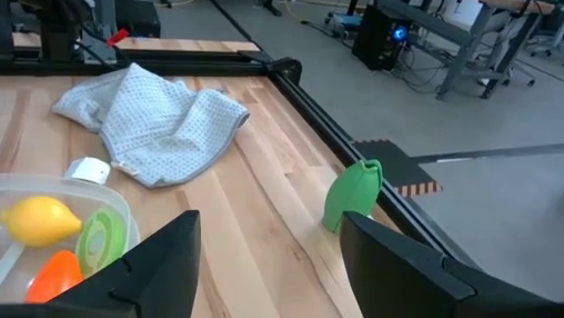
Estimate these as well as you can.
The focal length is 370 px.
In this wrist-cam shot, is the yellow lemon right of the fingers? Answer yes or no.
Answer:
no
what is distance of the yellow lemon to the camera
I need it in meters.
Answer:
0.299 metres, roughly.
